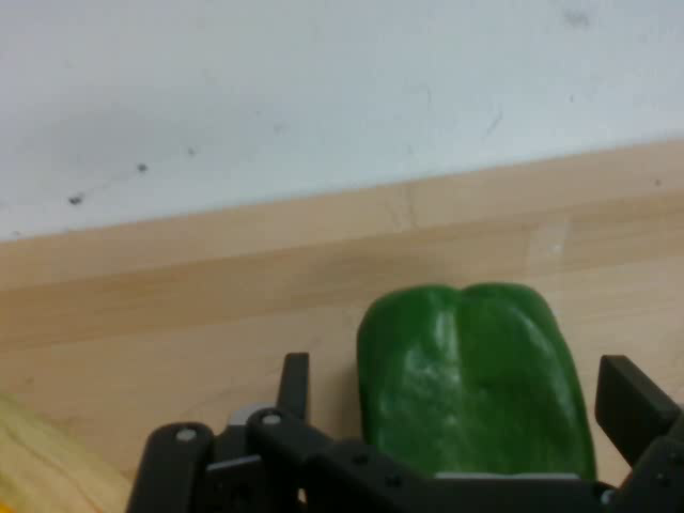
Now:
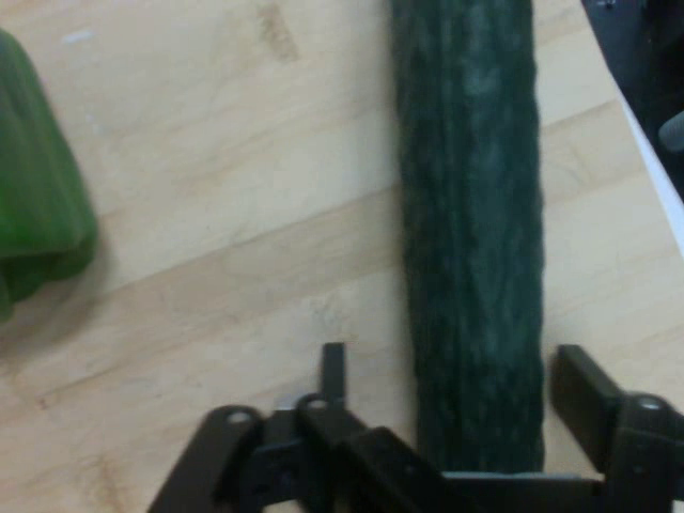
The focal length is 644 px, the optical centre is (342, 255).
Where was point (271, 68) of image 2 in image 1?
out of view
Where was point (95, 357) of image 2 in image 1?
out of view
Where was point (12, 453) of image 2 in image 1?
out of view
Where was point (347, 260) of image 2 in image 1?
out of view
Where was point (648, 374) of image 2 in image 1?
out of view
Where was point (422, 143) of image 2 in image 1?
out of view
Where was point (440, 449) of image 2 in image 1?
out of view
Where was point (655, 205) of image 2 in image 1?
out of view
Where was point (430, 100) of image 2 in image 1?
out of view
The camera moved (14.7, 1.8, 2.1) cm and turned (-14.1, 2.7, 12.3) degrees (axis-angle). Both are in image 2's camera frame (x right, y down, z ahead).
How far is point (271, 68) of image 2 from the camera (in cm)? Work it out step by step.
Same point in image 1: out of view, so can't triangulate
Estimated depth ≈ 21.4 cm
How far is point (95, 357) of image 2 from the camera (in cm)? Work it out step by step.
Same point in image 1: out of view, so can't triangulate
Estimated depth ≈ 21.6 cm
